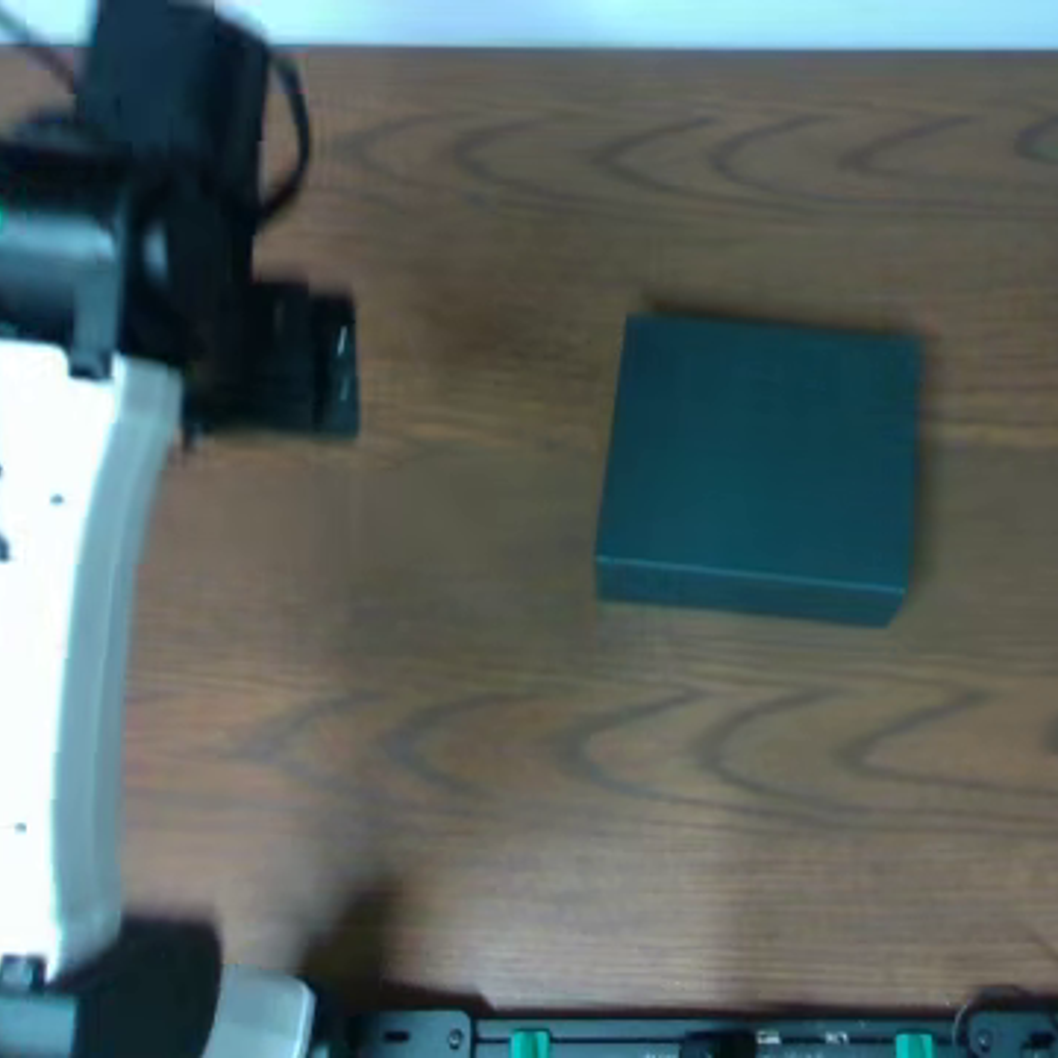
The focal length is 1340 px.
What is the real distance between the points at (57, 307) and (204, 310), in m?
0.053
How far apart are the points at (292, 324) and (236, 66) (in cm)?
12.4
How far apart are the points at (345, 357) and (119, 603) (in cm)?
20.4
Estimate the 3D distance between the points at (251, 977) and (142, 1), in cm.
41.2
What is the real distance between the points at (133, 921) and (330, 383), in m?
0.244
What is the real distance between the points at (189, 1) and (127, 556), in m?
0.189
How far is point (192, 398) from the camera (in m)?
0.523
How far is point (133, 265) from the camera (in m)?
0.387
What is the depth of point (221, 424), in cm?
56.3
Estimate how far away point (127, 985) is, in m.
0.411
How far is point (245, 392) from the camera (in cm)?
56.6
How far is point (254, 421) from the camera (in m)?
0.566
